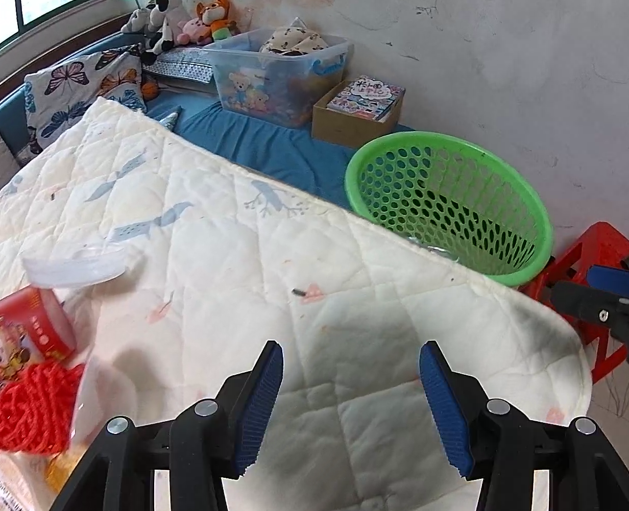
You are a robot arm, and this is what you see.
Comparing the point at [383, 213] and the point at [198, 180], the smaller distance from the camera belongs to the point at [198, 180].
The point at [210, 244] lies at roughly 24 cm from the camera.
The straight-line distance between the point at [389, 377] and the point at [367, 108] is 85 cm.
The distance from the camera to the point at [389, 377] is 18 cm.
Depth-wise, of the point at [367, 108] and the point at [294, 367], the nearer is the point at [294, 367].
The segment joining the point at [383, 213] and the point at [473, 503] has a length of 43 cm.
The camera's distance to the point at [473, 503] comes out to 12 cm.
